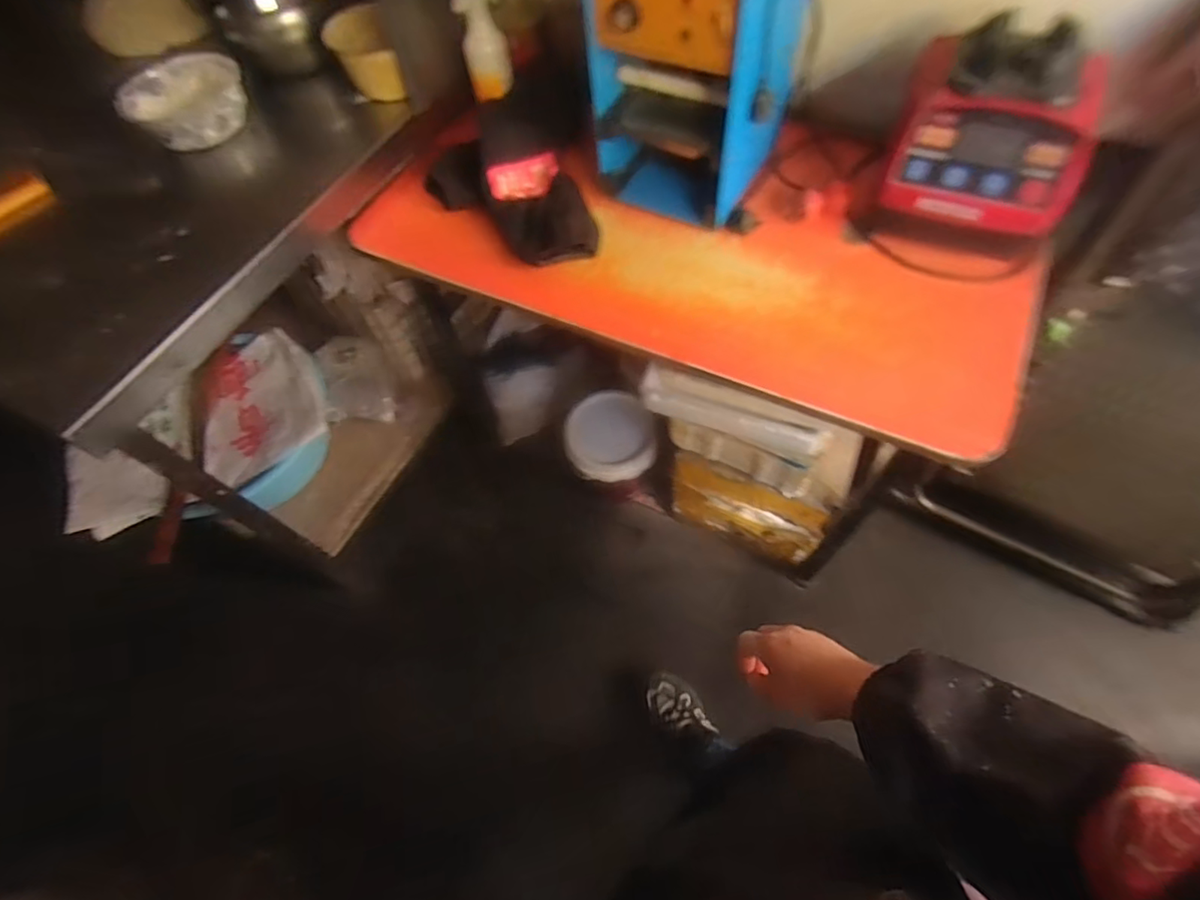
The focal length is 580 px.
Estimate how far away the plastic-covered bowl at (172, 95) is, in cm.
104.9
